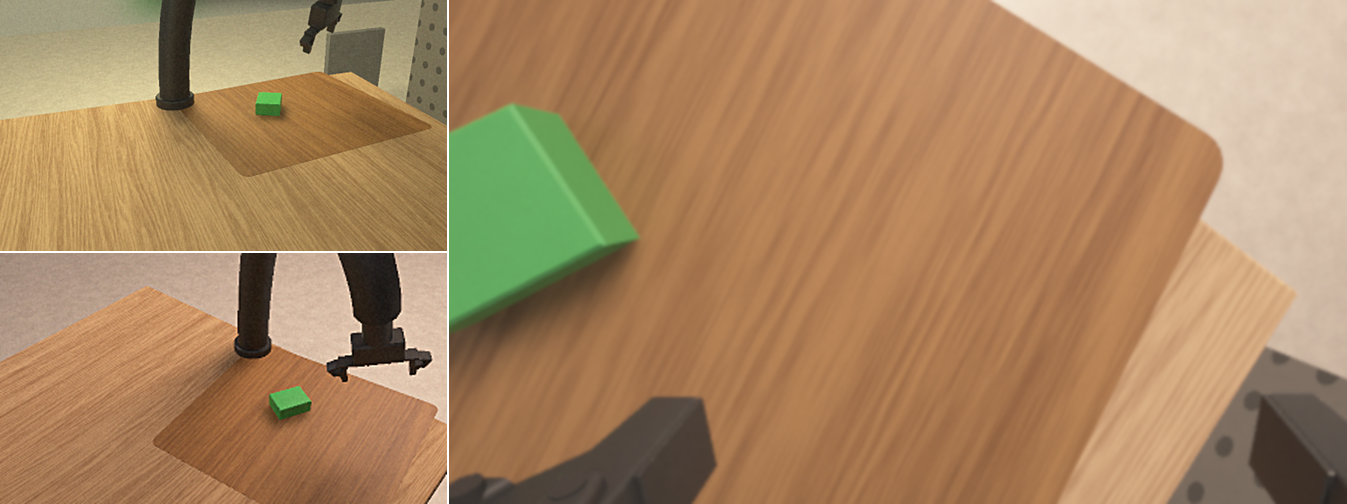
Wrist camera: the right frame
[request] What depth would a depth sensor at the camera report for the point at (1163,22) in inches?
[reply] Approx. 38.7 inches
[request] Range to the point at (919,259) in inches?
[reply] Approx. 8.8 inches
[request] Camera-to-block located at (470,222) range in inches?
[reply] Approx. 7.4 inches
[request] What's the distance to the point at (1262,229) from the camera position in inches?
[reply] Approx. 41.1 inches
